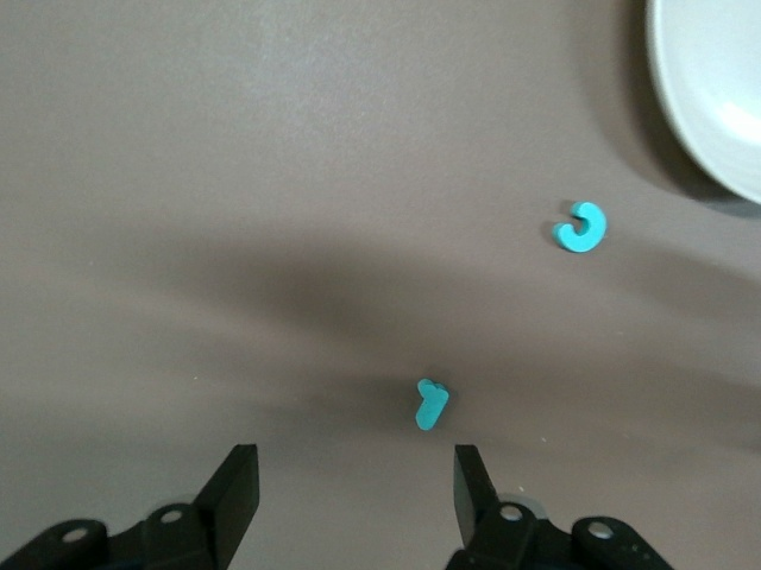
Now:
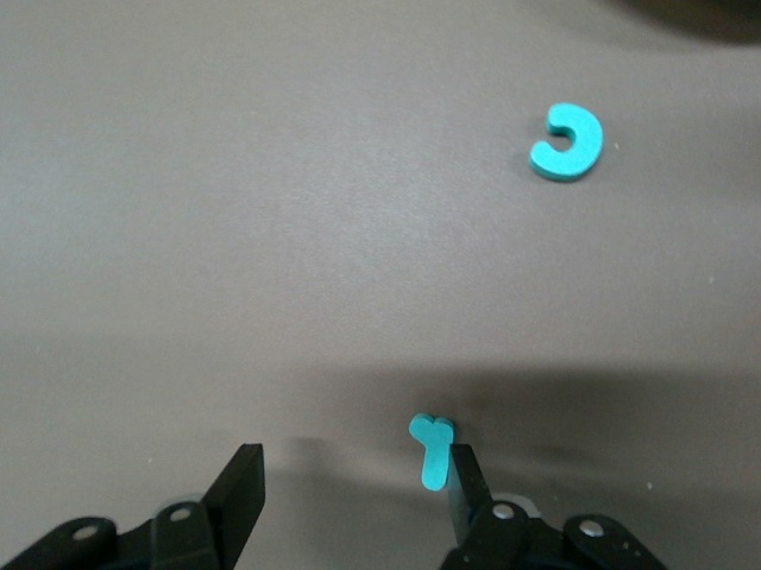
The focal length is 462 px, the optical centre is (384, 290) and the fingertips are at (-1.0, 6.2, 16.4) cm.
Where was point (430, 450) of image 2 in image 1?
[428, 403]
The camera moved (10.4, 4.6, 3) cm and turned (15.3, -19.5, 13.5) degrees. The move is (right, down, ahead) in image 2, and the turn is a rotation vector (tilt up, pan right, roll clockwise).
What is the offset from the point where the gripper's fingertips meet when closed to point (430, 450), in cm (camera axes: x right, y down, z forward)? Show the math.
In image 1: (428, 403)
Lens distortion: small
Corrected for the turn = (428, 403) rotated by (-15.3, 19.5, -13.5) degrees = (664, 531)
Shift in x = 664 - 430 = 234 px
Pixels from centre = 664 - 384 = 280 px
Depth = (focal length · move right - pixels from centre · move ahead) / shift = (462 · 10.4 - 280 · 3) / 234 = (4804.8 - 840) / 234 = 3964.8 / 234 = 16.9 cm
Right of the camera = (x - centre x) · depth / focal length = (430 - 384) · 16.9 / 462 = 1.7 cm
Down from the camera = (y - centre y) · depth / focal length = (450 - 290) · 16.9 / 462 = 5.9 cm
From the fingertips = (right, down, depth) - fingertips = (1.7, 5.9, 16.9) - (-1.0, 6.2, 16.4) = (2.7, -0.3, 0.5) cm
Between the fingers? maybe
